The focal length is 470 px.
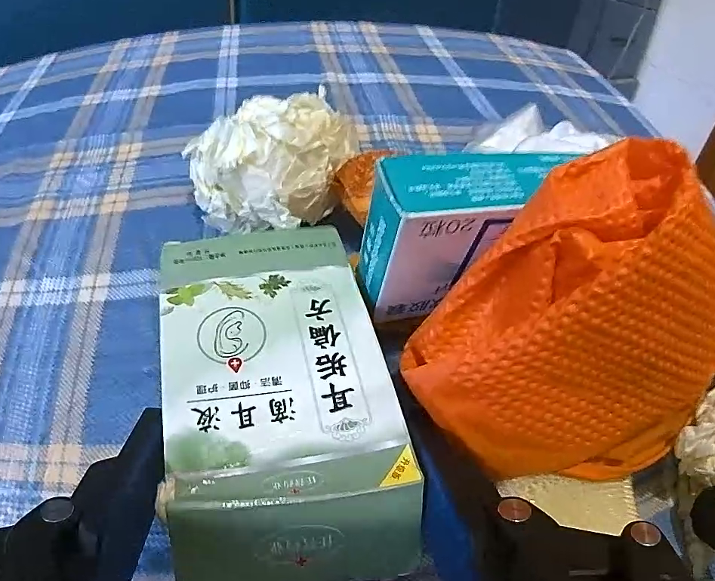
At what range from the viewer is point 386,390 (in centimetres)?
10.7

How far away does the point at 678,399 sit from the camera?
90 mm

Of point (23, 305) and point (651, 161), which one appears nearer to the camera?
point (651, 161)

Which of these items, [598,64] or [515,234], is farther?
[598,64]

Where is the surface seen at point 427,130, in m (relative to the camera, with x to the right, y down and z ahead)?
(0.038, -0.082, 0.231)

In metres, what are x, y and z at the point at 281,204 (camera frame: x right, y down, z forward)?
(-0.024, -0.028, 0.146)

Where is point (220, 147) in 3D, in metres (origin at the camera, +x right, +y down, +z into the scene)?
(-0.044, -0.047, 0.142)

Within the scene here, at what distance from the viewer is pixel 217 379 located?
0.10 m

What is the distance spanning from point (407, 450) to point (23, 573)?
79 millimetres

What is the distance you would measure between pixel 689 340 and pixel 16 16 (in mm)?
548

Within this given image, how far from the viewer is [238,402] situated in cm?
10.1

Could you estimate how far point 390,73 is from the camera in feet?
0.89

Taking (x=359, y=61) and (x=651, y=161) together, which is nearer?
(x=651, y=161)

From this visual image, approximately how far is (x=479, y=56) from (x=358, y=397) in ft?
0.98

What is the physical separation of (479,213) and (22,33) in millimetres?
493

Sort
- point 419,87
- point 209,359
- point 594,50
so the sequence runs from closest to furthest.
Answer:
point 209,359 < point 419,87 < point 594,50

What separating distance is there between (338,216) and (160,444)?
114 mm

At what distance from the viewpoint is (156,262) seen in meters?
0.16

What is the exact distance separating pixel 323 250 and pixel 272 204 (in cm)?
2.6

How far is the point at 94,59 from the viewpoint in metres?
0.27

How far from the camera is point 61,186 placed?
0.595ft

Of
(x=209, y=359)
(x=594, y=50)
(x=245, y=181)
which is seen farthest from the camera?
(x=594, y=50)

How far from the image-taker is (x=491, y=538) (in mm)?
70
